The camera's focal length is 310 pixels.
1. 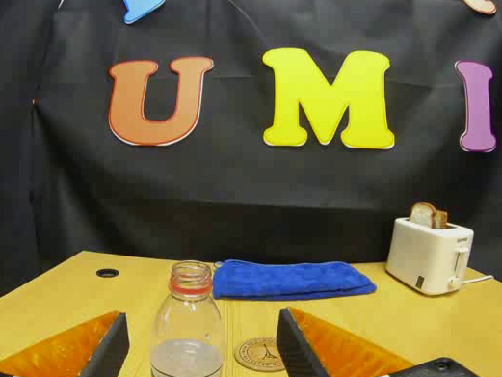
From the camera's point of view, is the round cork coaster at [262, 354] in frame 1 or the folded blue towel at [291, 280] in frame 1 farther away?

Of the folded blue towel at [291, 280] in frame 1 and the round cork coaster at [262, 354] in frame 1, the one sitting further away is the folded blue towel.

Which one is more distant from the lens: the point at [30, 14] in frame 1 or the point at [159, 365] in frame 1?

Of the point at [30, 14] in frame 1 and the point at [159, 365] in frame 1, the one with the larger depth is the point at [30, 14] in frame 1.

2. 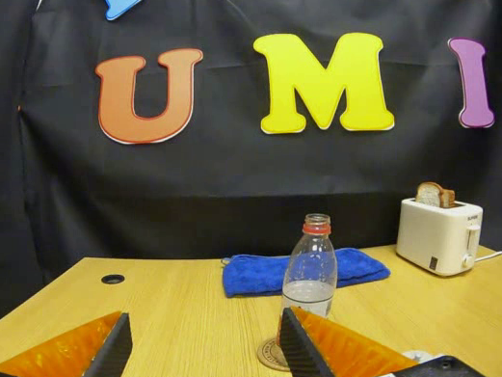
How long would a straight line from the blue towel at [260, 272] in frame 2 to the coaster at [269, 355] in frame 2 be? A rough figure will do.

The Euclidean distance from the blue towel at [260, 272] in frame 2 to the coaster at [269, 355] in frame 2 measures 26cm.

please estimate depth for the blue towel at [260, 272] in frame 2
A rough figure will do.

The z-distance from the camera to the blue towel at [260, 272] in frame 2 is 60cm.

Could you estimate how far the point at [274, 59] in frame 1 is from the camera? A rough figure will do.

The camera sees the point at [274, 59] in frame 1 at a depth of 71cm.

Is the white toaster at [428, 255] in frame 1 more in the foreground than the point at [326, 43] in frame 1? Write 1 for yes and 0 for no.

1

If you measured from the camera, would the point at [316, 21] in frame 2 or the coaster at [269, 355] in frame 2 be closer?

Checking the point at [316, 21] in frame 2 against the coaster at [269, 355] in frame 2, the one with less depth is the coaster at [269, 355] in frame 2.

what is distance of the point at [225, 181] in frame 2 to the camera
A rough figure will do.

The depth of the point at [225, 181] in frame 2 is 71cm.

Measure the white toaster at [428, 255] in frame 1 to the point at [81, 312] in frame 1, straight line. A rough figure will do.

Going straight from the white toaster at [428, 255] in frame 1 to the point at [81, 312] in frame 1 covers 66cm.

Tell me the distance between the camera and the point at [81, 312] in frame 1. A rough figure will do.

The depth at the point at [81, 312] in frame 1 is 41cm.

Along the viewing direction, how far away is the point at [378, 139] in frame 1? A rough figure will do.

The point at [378, 139] in frame 1 lies at roughly 71cm from the camera.

